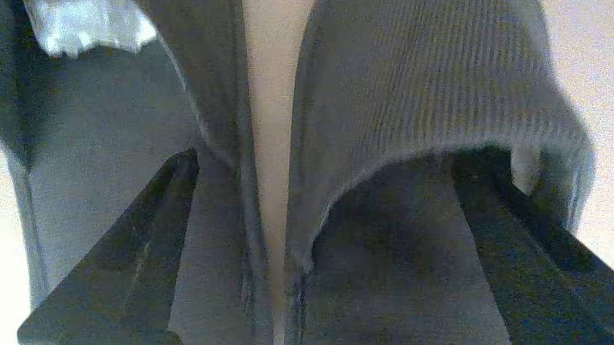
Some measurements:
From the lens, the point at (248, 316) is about 12.1cm away.
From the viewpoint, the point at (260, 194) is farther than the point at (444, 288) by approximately 5.3cm.
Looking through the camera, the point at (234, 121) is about 15.7cm away.
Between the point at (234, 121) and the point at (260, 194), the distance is 3.4cm.
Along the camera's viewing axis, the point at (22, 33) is 14.4cm out.
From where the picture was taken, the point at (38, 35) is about 13.6cm away.
